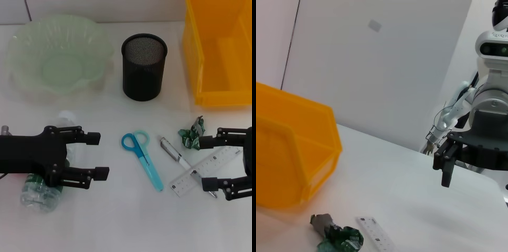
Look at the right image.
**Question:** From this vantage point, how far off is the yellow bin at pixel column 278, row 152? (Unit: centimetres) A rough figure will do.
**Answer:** Approximately 38 cm.

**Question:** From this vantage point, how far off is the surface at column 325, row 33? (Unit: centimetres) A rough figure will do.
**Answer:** Approximately 80 cm.

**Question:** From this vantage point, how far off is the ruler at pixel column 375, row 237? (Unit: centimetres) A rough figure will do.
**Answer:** Approximately 42 cm.

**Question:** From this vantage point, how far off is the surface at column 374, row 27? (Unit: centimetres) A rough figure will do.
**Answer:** Approximately 78 cm.

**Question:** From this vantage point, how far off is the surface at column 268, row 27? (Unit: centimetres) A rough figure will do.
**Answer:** Approximately 69 cm.

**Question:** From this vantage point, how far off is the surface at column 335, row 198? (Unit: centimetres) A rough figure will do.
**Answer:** Approximately 49 cm.

